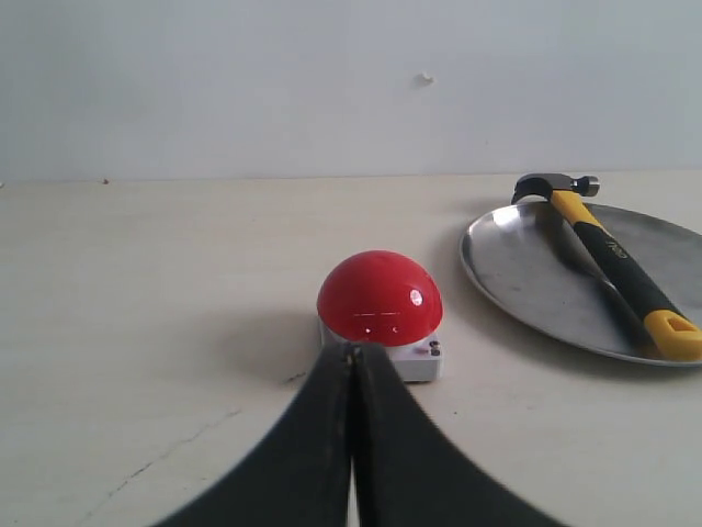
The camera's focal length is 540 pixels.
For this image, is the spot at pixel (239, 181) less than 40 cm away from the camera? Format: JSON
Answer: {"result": false}
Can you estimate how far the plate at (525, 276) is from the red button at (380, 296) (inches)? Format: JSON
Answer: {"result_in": 8.1}
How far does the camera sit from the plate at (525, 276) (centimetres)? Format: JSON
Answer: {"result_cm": 49.4}
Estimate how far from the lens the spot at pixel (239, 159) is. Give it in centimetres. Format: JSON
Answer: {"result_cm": 66.9}
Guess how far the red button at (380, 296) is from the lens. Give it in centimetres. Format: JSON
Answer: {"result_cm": 34.5}
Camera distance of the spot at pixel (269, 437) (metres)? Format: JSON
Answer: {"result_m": 0.079}
